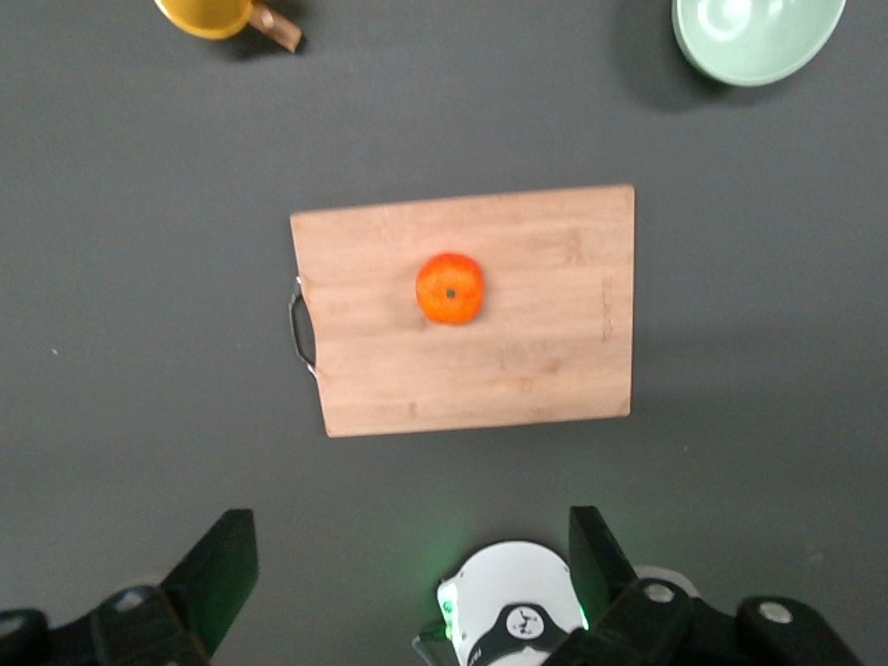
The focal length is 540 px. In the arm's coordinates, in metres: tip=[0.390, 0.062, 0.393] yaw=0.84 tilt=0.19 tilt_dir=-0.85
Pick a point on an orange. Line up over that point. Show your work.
Orange: at (451, 290)
Where the gripper would land: (444, 306)
Error right in the picture ≈ 0.006 m
Error up in the picture ≈ 0.014 m
Picture right, in the arm's axes = (cos(yaw), sin(yaw)) = (cos(0.84), sin(0.84)) = (0.667, 0.745)
Picture up, in the arm's axes = (-sin(yaw), cos(yaw)) = (-0.745, 0.667)
Move = error right * picture right + error up * picture up = 0.006 * (0.667, 0.745) + 0.014 * (-0.745, 0.667) = (-0.006, 0.014) m
Target = tip + move = (0.390, 0.062) + (-0.006, 0.014) = (0.384, 0.076) m
Distance to move = sqrt((-0.006)^2 + 0.014^2) = 0.015 m
Already lined up (within 0.02 m)? 0.015 < 0.02, so yes
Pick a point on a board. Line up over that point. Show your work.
Board: at (555, 376)
Where the gripper would land: (444, 306)
Error right in the picture ≈ 0.113 m
Error up in the picture ≈ -0.090 m
Picture right, in the arm's axes = (cos(yaw), sin(yaw)) = (cos(0.84), sin(0.84)) = (0.667, 0.745)
Picture up, in the arm's axes = (-sin(yaw), cos(yaw)) = (-0.745, 0.667)
Move = error right * picture right + error up * picture up = 0.113 * (0.667, 0.745) + (-0.090) * (-0.745, 0.667) = (0.142, 0.024) m
Target = tip + move = (0.390, 0.062) + (0.142, 0.024) = (0.532, 0.086) m
Distance to move = sqrt(0.142^2 + 0.024^2) = 0.144 m
Already lined up (within 0.02 m)? 0.144 >= 0.02, so no
